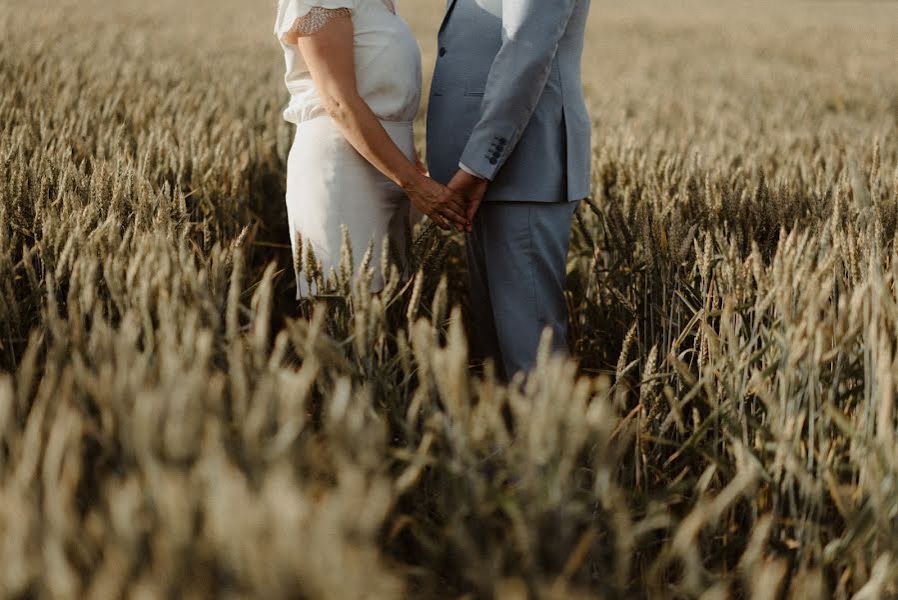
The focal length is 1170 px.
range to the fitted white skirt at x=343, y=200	287 centimeters
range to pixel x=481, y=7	282 centimeters
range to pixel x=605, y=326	332 centimeters
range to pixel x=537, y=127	285 centimeters
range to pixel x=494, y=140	275 centimeters
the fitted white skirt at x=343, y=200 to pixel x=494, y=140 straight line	41 centimeters
